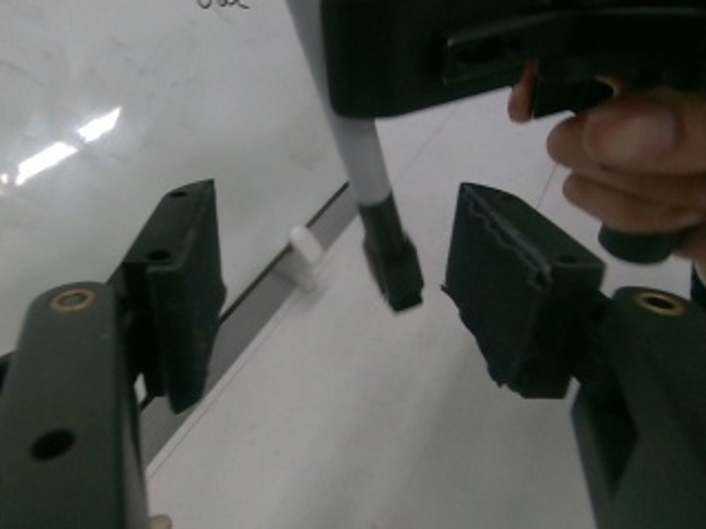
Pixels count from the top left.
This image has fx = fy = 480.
closer to camera: the spot at 56,128 or the spot at 182,360?
the spot at 182,360

Depth comparison between the spot at 625,457 and the spot at 340,382: which is farther?
the spot at 340,382

Report the point-to-point distance between the spot at 435,488 and the spot at 340,382.
about 6.3 centimeters

From where the camera sits, does the spot at 182,503 lie nearer than the spot at 444,441? (Y/N)
Y

